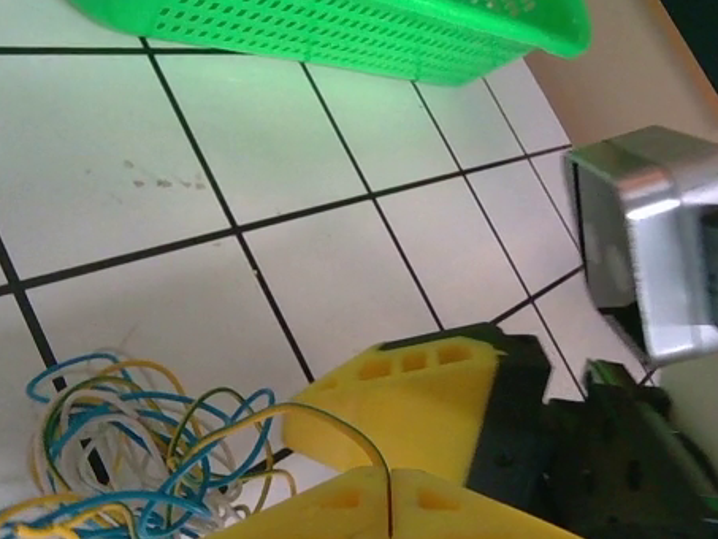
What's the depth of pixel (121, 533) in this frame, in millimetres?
198 millimetres
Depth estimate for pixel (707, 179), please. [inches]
4.2 inches
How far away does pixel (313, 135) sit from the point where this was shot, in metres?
0.357 metres
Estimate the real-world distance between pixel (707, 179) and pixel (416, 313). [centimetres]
24.8 centimetres
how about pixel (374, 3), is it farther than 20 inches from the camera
no
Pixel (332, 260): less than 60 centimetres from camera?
yes
